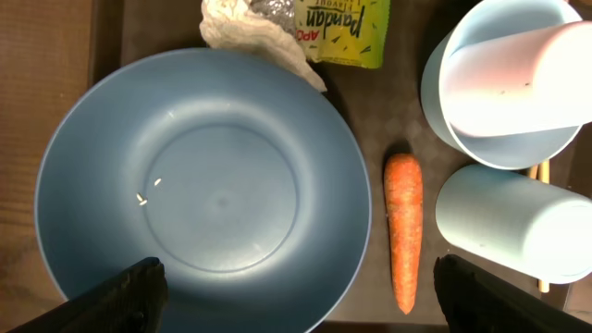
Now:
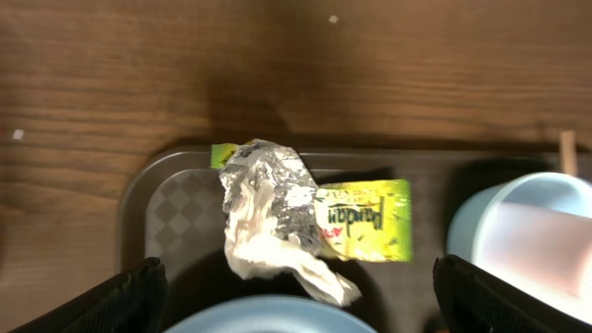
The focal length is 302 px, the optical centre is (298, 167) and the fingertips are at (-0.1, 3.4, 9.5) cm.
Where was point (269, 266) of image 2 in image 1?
[244, 31]
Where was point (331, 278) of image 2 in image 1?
[300, 53]
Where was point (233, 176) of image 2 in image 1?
out of view
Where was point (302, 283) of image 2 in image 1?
[274, 54]
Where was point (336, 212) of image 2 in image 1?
[315, 14]
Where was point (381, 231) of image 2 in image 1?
[357, 38]
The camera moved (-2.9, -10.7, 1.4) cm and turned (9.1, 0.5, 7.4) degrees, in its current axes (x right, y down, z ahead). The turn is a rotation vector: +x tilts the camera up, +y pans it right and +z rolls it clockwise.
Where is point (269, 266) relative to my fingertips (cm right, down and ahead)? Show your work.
Same point in image 1: (244, 31)
Lens distortion: small
Without the rotation = (244, 31) rotated by (-9.1, -0.5, -7.4) degrees = (231, 93)
Parallax in y = 93 − 266 = -173 px
Pixels from centre = 93 − 167 = -74 px
Depth = (focal length × move down − pixels from centre × move ahead) ÷ parallax = (302 × (-10.7) − (-74) × 1.4) ÷ (-173) = (-3231.4 − (-103.6)) ÷ (-173) = -3127.8 ÷ (-173) = 18.1 cm
Right of the camera = (x − centre x) × depth ÷ focal length = (269 − 298) × 18.1 ÷ 302 = -1.7 cm
Down from the camera = (y − centre y) × depth ÷ focal length = (266 − 167) × 18.1 ÷ 302 = 5.9 cm
From the fingertips = (right, down, depth) − fingertips = (-1.7, 5.9, 18.1) − (-0.1, 3.4, 9.5) = (-1.6, 2.5, 8.6) cm
Is that point where the fingertips would close? no
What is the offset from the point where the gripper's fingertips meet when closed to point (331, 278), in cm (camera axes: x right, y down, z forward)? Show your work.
Same point in image 1: (300, 53)
Lens distortion: small
Without the rotation = (300, 53) rotated by (-9.1, -0.5, -7.4) degrees = (286, 106)
Parallax in y = 106 − 278 = -172 px
Pixels from centre = 106 − 167 = -61 px
Depth = (focal length × move down − pixels from centre × move ahead) ÷ parallax = (302 × (-10.7) − (-61) × 1.4) ÷ (-172) = (-3231.4 − (-85.4)) ÷ (-172) = -3146 ÷ (-172) = 18.3 cm
Right of the camera = (x − centre x) × depth ÷ focal length = (331 − 298) × 18.3 ÷ 302 = 2.0 cm
Down from the camera = (y − centre y) × depth ÷ focal length = (278 − 167) × 18.3 ÷ 302 = 6.7 cm
From the fingertips = (right, down, depth) − fingertips = (2.0, 6.7, 18.3) − (-0.1, 3.4, 9.5) = (2.1, 3.3, 8.8) cm
Is that point where the fingertips would close? no
